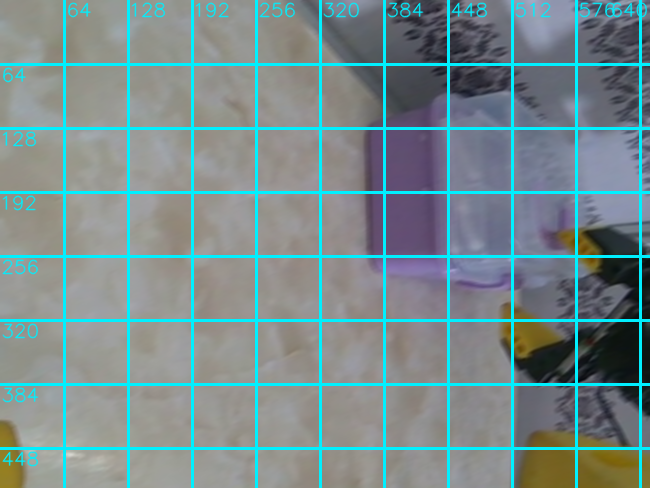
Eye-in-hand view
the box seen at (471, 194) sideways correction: 0.16 m right
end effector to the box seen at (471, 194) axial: 0.36 m
